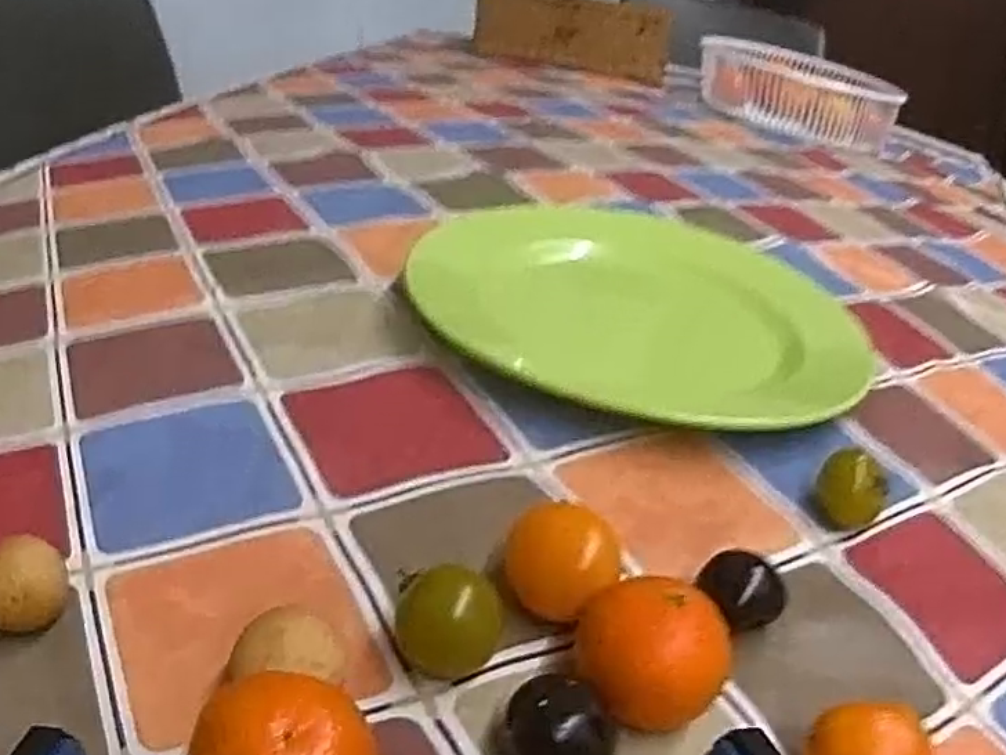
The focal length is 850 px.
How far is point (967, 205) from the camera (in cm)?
69.7
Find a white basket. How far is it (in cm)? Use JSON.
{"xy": [770, 85], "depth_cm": 81.7}
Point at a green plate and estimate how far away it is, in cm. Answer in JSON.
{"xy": [647, 315], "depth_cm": 38.3}
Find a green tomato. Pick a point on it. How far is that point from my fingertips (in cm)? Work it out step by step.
Where the fingertips would meet: at (403, 727), depth ~ 12.9 cm
Green tomato: at (448, 622), depth ~ 20.5 cm
Forward = object depth - fingertip depth = 20.5 - 12.9 = 7.6 cm
Right of the fingertips ~ 1.2 cm
Down from the fingertips ~ -0.5 cm
Distance = sqrt(forward**2 + right**2 + down**2) = sqrt(7.6**2 + 1.2**2 + (-0.5)**2) = 7.7 cm
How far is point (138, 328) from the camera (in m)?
0.36
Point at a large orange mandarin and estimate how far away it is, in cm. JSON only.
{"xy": [279, 747], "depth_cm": 16.0}
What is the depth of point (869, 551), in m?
0.26
